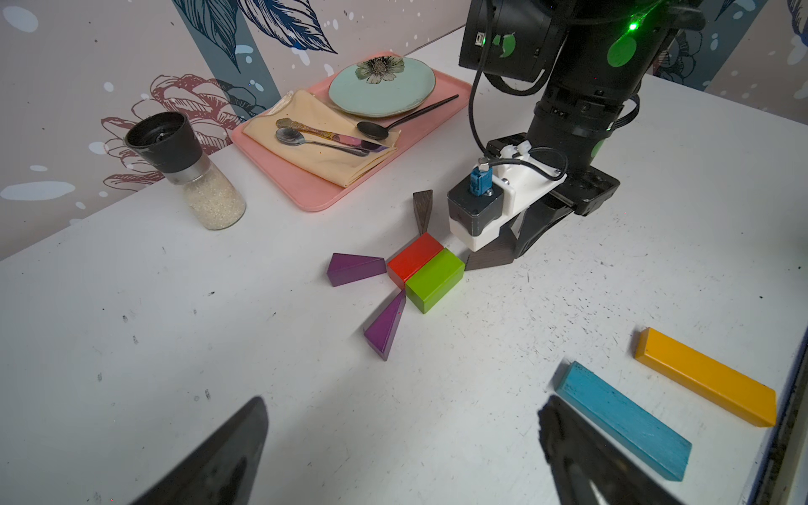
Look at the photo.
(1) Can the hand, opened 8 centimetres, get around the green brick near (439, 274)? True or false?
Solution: true
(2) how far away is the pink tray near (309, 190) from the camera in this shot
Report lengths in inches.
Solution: Estimated at 16.4 inches.
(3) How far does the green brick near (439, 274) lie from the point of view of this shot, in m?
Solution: About 0.296 metres.
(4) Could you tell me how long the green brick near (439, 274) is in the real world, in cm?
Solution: Around 6.5 centimetres long.
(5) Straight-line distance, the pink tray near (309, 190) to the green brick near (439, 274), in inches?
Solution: They're about 9.3 inches apart.
